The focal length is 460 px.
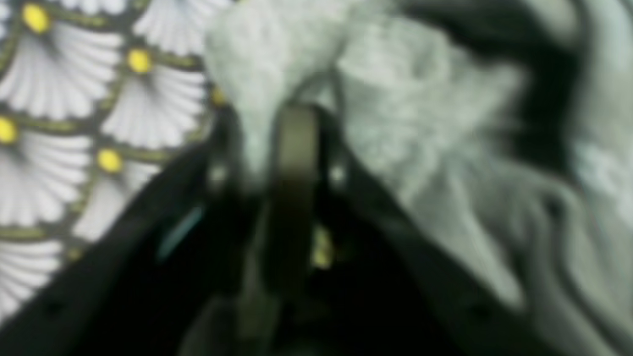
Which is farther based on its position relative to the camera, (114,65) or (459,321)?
(114,65)

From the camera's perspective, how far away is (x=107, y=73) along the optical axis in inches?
4.34

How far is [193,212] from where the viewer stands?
3.38 inches

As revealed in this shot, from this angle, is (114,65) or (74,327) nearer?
(74,327)

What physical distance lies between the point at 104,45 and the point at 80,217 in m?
0.044

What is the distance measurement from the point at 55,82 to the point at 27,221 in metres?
0.034

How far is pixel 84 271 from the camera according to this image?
68 millimetres

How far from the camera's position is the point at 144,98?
0.117 m

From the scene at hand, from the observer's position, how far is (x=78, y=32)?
10.4 centimetres

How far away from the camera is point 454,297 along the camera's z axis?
2.74 inches

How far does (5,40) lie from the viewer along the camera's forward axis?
0.313ft

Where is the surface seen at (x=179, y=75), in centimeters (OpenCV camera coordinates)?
(-3.8, -2.8, 12.1)

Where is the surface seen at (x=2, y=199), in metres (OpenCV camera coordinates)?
(-0.074, 0.005, 0.100)

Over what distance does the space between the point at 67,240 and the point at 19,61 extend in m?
0.045

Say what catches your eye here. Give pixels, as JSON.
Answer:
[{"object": "T-shirt", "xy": [561, 134]}]

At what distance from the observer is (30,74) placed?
0.327 feet

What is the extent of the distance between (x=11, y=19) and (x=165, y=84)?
0.039 meters

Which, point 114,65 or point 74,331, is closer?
point 74,331
